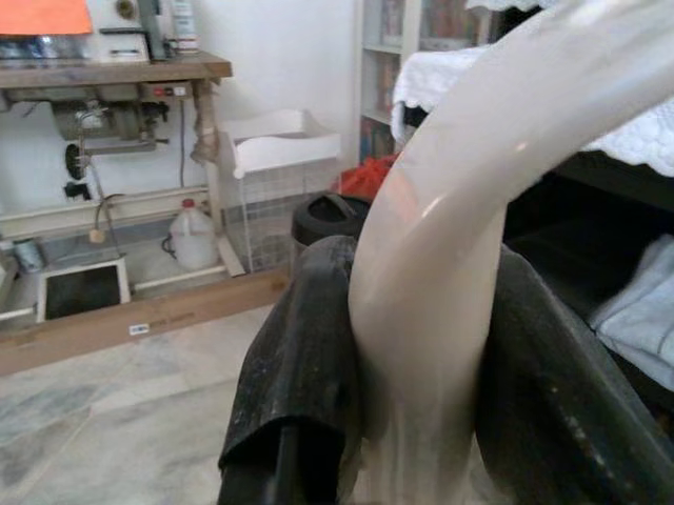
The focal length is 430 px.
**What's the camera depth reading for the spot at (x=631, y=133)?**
Roughly 59.8 cm

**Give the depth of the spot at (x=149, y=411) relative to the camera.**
Roughly 103.0 cm

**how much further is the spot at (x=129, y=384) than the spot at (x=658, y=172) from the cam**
Roughly 51.2 cm

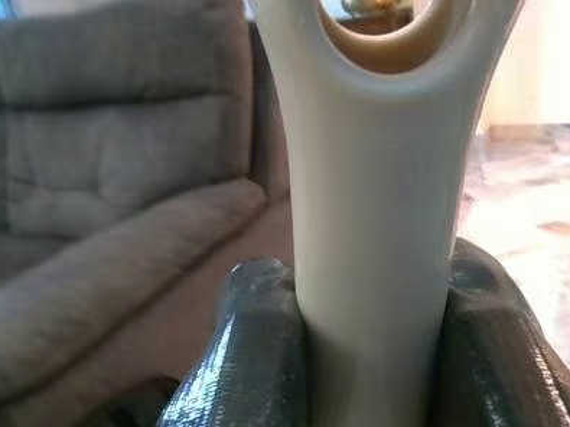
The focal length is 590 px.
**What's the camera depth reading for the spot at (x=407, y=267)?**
Roughly 7.0 cm

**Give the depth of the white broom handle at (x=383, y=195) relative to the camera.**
Roughly 6.7 cm

